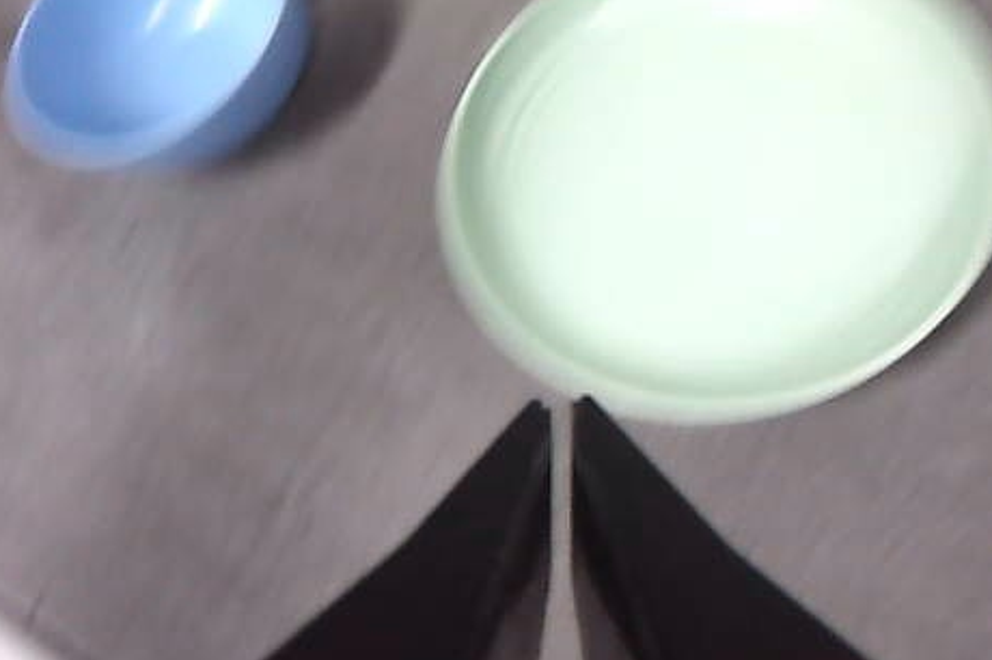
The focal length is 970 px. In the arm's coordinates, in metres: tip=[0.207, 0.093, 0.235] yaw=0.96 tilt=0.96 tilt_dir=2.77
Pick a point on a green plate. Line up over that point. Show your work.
Green plate: at (734, 165)
Spot straight below the gripper: (775, 647)
Error right in the image ≈ 0.005 m (measured in the arm's xy plane; from this camera angle, the point appears left of the landing spot)
Error up in the image ≈ 0.164 m
Image right, in the arm's axes = (cos(yaw), sin(yaw)) = (cos(0.96), sin(0.96)) = (0.574, 0.819)
Image up, in the arm's axes = (-sin(yaw), cos(yaw)) = (-0.819, 0.574)
Move = error right × image right + error up × image up = 0.005 × (0.574, 0.819) + 0.164 × (-0.819, 0.574) = (-0.131, 0.098) m
New position = tip + move = (0.207, 0.093) + (-0.131, 0.098) = (0.076, 0.191) m
Distance to move = √((-0.131)² + 0.098²) = 0.164 m
Lined up before moving (within 0.02 m)? 0.164 ≥ 0.02, so no
